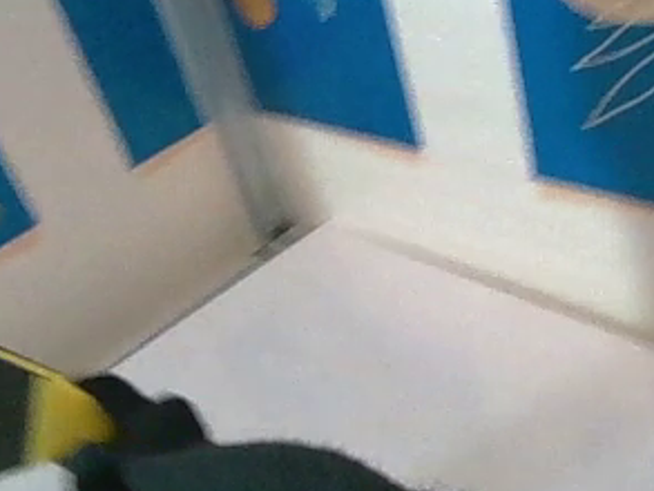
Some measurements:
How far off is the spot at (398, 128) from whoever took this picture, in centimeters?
80.5

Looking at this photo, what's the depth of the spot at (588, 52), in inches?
23.5

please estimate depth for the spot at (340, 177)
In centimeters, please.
92.3

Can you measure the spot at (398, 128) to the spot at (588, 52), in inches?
9.4

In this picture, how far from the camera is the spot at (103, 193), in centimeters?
92.2

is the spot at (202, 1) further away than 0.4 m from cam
yes

